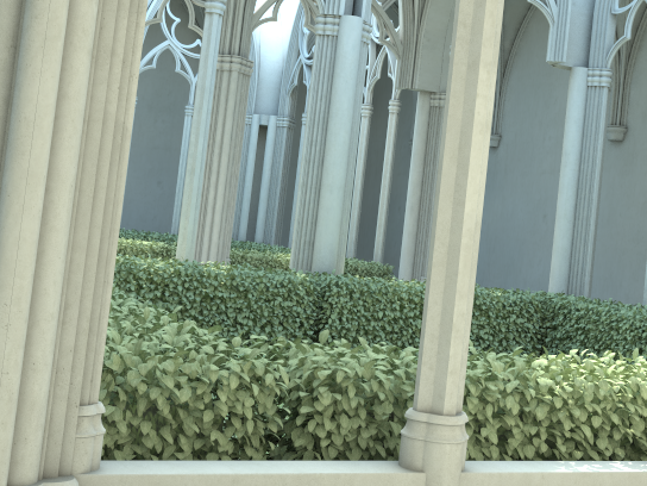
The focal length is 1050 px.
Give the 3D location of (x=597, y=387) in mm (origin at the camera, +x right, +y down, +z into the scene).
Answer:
(1272, 671, 4870)

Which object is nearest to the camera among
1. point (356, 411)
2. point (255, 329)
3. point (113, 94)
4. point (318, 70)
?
point (113, 94)

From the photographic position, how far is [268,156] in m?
25.9

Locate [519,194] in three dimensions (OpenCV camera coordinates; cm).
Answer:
(440, -108, 2349)

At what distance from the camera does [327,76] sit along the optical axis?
12.9m

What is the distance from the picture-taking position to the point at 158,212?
29.8 metres

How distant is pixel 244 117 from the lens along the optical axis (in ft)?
57.1

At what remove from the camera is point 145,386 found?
4046 mm

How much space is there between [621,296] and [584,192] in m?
6.21

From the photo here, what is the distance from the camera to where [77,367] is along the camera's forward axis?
3520 millimetres

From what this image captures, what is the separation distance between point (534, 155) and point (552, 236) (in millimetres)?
2012

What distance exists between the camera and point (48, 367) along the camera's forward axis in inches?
133

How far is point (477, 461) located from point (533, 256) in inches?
742

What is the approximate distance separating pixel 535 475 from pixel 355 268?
582 inches

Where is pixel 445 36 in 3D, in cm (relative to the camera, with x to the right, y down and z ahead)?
(216, -367, 1847)

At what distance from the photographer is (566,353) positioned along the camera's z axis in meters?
12.9

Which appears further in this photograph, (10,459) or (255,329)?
(255,329)

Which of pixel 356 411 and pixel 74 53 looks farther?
pixel 356 411

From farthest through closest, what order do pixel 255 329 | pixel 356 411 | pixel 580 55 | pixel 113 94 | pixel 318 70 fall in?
pixel 580 55
pixel 318 70
pixel 255 329
pixel 356 411
pixel 113 94

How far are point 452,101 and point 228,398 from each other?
145cm

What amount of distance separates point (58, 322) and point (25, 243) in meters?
0.33

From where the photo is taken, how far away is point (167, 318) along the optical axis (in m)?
5.20

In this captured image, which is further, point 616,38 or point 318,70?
point 616,38
